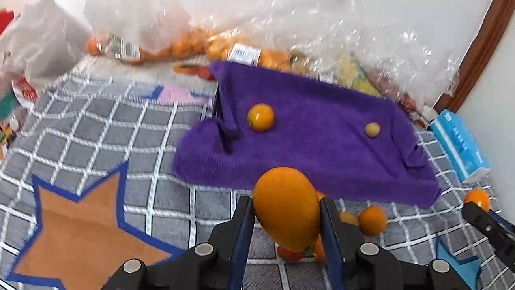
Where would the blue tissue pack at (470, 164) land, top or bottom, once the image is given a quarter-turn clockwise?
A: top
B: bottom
B
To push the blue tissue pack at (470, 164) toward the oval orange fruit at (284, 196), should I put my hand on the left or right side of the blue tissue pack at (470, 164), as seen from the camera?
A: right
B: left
A
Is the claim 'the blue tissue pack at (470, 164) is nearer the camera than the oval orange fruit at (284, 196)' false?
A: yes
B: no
A
